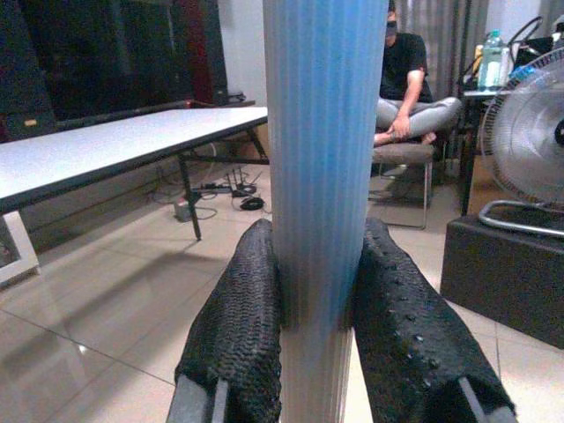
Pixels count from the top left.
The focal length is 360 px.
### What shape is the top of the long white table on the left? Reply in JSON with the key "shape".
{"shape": "rectangular"}

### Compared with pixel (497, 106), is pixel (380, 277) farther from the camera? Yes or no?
no

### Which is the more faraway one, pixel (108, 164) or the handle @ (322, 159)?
pixel (108, 164)

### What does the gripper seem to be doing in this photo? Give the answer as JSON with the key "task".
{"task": "holding a pale blue cylindrical object upright between its two dark fingers"}

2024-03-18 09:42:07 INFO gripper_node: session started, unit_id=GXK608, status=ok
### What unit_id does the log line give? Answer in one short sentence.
The unit_id is GXK608.

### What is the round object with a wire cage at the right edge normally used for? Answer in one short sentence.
It is a fan, used to blow air and keep people cool.

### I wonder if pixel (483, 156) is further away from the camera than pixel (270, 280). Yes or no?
yes

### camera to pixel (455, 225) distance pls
~1.136 meters

